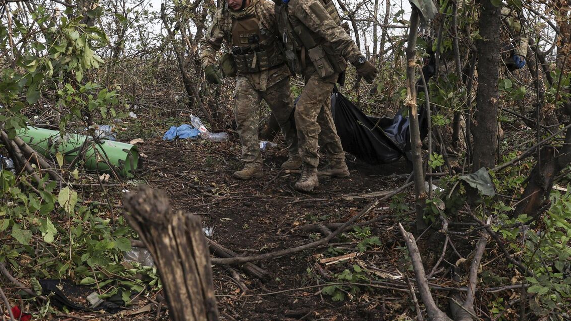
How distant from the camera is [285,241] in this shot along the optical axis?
423cm

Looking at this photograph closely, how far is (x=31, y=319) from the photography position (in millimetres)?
3081

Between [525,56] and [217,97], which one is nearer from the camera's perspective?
[525,56]

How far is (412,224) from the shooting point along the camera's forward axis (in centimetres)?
388

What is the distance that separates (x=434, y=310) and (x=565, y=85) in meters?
1.46

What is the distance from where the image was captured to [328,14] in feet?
16.9

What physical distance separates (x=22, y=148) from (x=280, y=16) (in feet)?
8.60

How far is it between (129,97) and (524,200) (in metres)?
5.42

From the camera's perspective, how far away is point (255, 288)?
11.9 ft

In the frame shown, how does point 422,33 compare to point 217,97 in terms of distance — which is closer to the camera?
point 422,33

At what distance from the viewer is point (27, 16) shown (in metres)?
3.00

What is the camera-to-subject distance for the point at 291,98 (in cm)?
585

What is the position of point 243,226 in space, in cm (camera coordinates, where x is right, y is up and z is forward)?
(-32, -49, 455)

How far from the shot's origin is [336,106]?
5.85 m

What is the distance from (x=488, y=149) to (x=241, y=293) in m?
1.61

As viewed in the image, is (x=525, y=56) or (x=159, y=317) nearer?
(x=159, y=317)

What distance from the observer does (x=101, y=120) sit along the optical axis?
6.88 m

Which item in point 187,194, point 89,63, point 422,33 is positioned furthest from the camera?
point 187,194

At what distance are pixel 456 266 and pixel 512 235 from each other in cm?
47

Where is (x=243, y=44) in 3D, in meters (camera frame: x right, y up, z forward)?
(-0.40, 1.08, 5.53)

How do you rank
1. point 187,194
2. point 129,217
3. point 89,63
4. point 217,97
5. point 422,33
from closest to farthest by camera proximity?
point 129,217 → point 89,63 → point 422,33 → point 187,194 → point 217,97

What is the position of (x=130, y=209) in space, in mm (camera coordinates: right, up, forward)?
(-316, -99, 1210)

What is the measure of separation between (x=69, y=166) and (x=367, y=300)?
1.94 m
